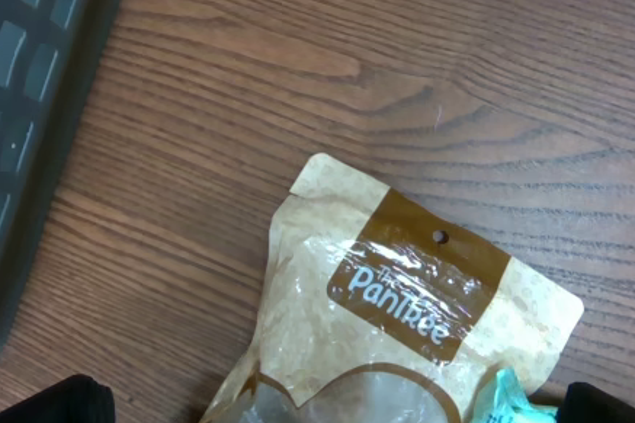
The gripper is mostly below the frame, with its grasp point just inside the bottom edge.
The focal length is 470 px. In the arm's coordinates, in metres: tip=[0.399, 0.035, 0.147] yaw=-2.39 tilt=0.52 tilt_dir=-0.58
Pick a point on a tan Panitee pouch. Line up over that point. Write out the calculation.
Tan Panitee pouch: at (404, 308)
Going straight down, the gripper lands at: (364, 320)
Offset right in the image ≈ 0.019 m
Offset up in the image ≈ 0.006 m
Image right, in the arm's axes = (cos(yaw), sin(yaw)) = (cos(-2.39), sin(-2.39)) = (-0.731, -0.683)
Image up, in the arm's axes = (-sin(yaw), cos(yaw)) = (0.683, -0.731)
Move = offset right × image right + offset up × image up = 0.019 × (-0.731, -0.683) + 0.006 × (0.683, -0.731) = (-0.010, -0.017) m
New position = tip + move = (0.399, 0.035) + (-0.010, -0.017) = (0.389, 0.018) m
Distance to move = √((-0.010)² + (-0.017)²) = 0.01972 m
Lined up already (within 0.02 m)? 0.01972 < 0.02, so yes
